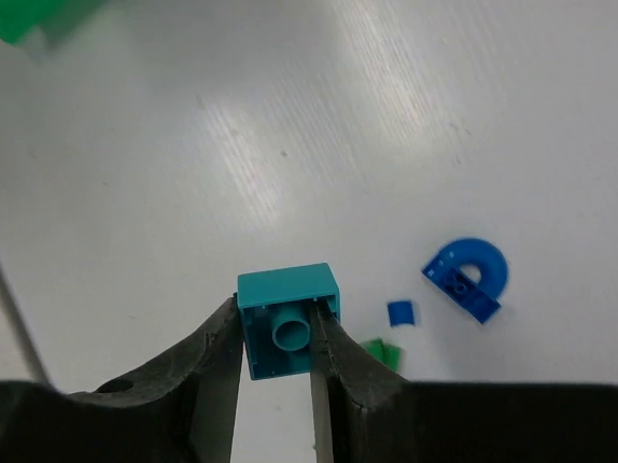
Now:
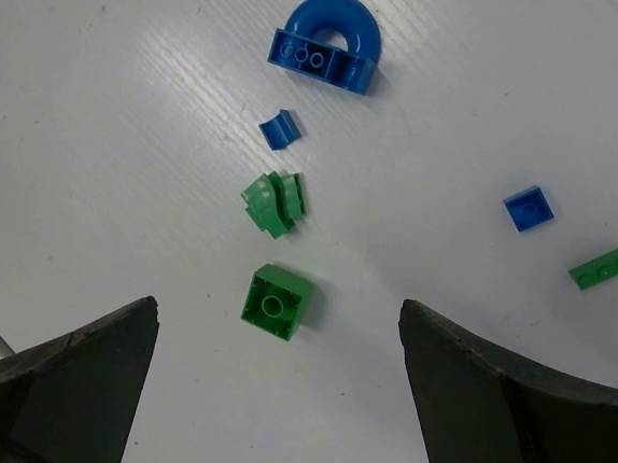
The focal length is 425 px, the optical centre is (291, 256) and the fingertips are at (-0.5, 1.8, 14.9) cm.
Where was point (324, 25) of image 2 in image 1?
[471, 261]
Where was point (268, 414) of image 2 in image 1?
out of view
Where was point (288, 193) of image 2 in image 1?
[390, 357]
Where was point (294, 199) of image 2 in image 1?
[393, 362]
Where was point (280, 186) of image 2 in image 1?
[385, 351]
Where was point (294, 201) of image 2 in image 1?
[393, 363]
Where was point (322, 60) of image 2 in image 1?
[465, 290]
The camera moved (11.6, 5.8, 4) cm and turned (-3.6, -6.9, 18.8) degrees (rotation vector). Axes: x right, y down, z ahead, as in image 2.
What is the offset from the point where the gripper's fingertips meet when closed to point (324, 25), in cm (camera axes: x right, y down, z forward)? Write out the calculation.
Same point in image 1: (471, 261)
Lens distortion: small
Without the rotation = (471, 261) rotated by (3.6, 6.9, -18.8) degrees = (522, 163)
Shift in x = 522 - 324 = 198 px
Pixels from centre = 522 - 291 = 231 px
Depth = (focal length · move right - pixels from centre · move ahead) / shift = (425 · 11.6 - 231 · 4) / 198 = (4930 - 924) / 198 = 4006 / 198 = 20.2 cm
Right of the camera ≈ 1.6 cm
Down from the camera ≈ -11.1 cm
Offset = (right, down, depth) - fingertips = (1.6, -11.1, 20.2) - (-0.5, 1.8, 14.9) = (2.1, -12.9, 5.3) cm
If I closed now, would that point be between the fingertips? no
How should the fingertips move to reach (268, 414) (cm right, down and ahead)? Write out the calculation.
Same point in image 1: out of view, so can't triangulate
Estimated depth ≈ 28.9 cm
Right of the camera = (x - centre x) · depth / focal length = (268 - 291) · 28.9 / 425 = -1.6 cm
Down from the camera = (y - centre y) · depth / focal length = (414 - 256) · 28.9 / 425 = 10.7 cm
Offset = (right, down, depth) - fingertips = (-1.6, 10.7, 28.9) - (-0.5, 1.8, 14.9) = (-1.1, 8.9, 14.0) cm
If I closed now, would that point be between the fingertips? no
